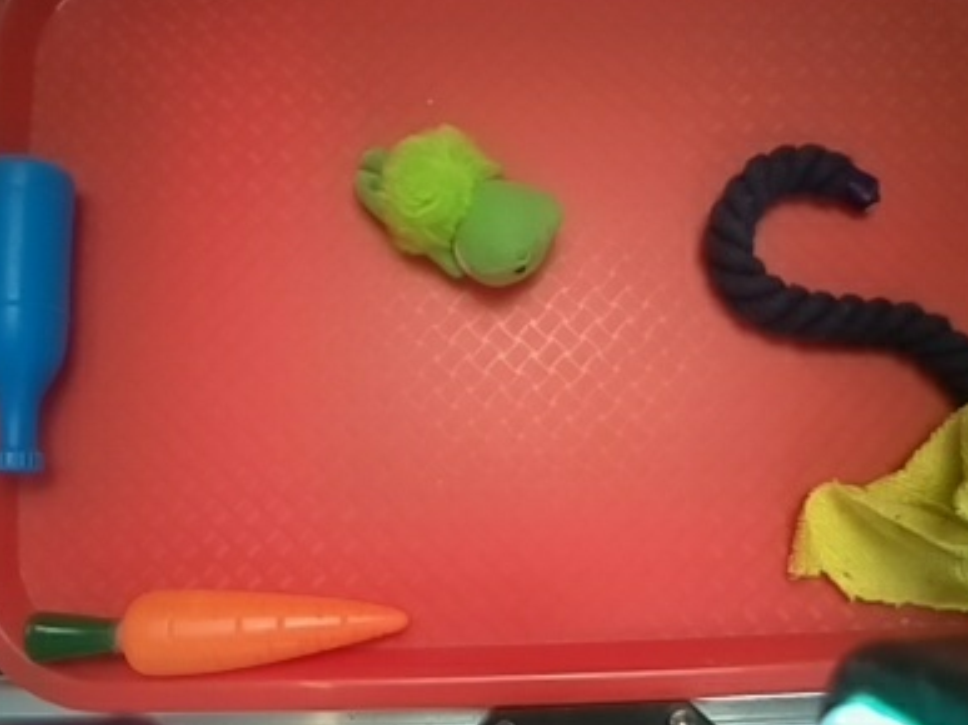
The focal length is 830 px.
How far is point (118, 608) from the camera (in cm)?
29.4
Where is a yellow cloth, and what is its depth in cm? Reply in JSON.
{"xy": [956, 511], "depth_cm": 28.2}
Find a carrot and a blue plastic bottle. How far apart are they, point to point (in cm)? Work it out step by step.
Carrot: pixel (241, 626), depth ≈ 27.6 cm
Blue plastic bottle: pixel (23, 303), depth ≈ 28.1 cm
Gap across the image ≈ 13.7 cm
Depth gap = 28.1 − 27.6 = 0.5 cm
Straight-line distance = √(gap across the image² + depth gap²) = √(13.7² + 0.5²) = 13.7 cm
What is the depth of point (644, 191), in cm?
30.9
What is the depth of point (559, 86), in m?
0.312
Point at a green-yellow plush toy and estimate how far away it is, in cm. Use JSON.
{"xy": [466, 208], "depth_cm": 29.1}
